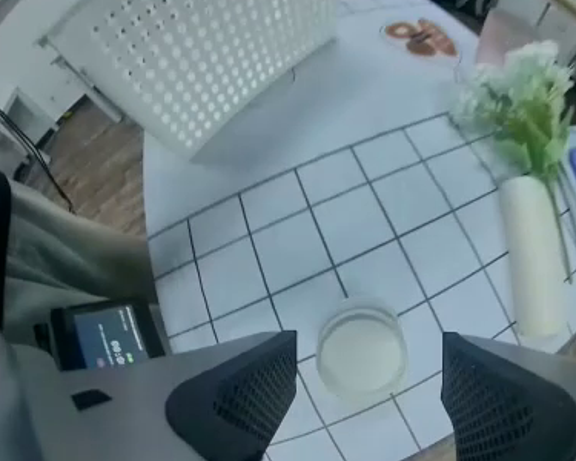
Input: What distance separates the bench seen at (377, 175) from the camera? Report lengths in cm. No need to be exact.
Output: 28 cm
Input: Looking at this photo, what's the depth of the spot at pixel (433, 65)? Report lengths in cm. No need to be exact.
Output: 26 cm
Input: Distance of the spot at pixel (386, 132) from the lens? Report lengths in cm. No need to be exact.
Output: 27 cm
